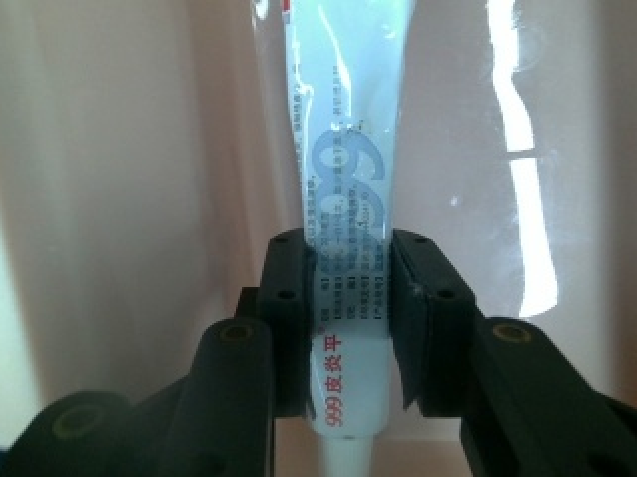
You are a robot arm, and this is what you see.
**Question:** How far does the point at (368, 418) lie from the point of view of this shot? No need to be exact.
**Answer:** ~0.11 metres

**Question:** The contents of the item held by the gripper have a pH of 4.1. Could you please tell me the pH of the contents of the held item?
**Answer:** The contents have a pH of 4.1.

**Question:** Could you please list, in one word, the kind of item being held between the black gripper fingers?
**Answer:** Tube

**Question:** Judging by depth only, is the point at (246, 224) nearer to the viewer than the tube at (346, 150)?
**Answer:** no

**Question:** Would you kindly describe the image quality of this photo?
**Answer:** Slightly soft, with bright glare

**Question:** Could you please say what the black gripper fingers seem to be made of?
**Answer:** Black plastic or rubber

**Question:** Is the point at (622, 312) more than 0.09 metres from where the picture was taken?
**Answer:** yes

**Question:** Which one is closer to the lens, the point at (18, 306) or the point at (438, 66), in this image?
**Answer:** the point at (18, 306)

